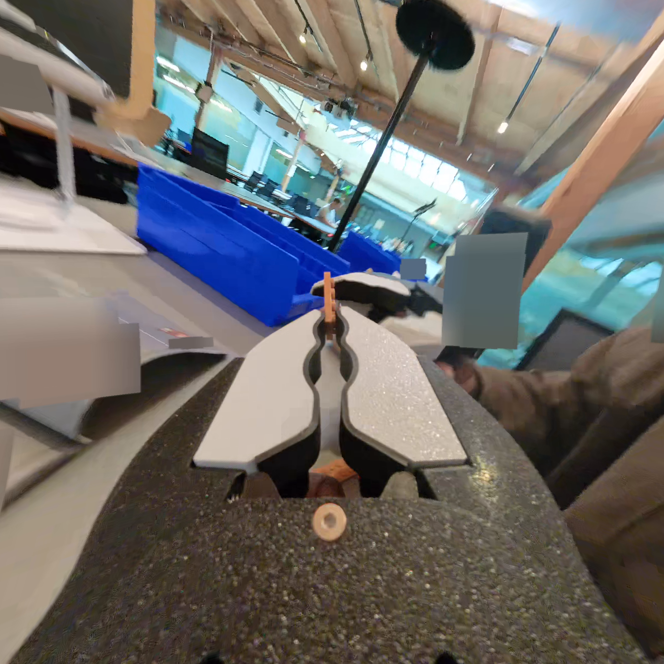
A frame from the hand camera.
what is distance of the spot at (73, 25) to the camera
Tell me briefly.

About 30.6 centimeters from the camera.

Let me know the depth of the spot at (70, 471). Tell me briefly.

Roughly 13.8 centimeters from the viewpoint.

Of the spot at (168, 194) and the spot at (441, 357), which lies nearer to the camera? Tell me briefly.

Going with the spot at (441, 357).

Check whether the distance from the camera to the spot at (281, 236) is below 20 centimeters. (yes/no)

no

How far is the spot at (479, 379) from the spot at (73, 25)? Answer in a sentence.

The distance is about 60.1 centimeters.

